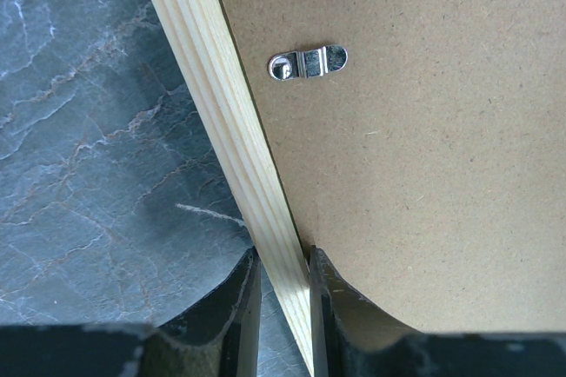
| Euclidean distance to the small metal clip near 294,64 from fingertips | 7.1 centimetres |
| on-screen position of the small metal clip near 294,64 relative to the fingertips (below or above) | above |
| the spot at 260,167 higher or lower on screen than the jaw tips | higher |
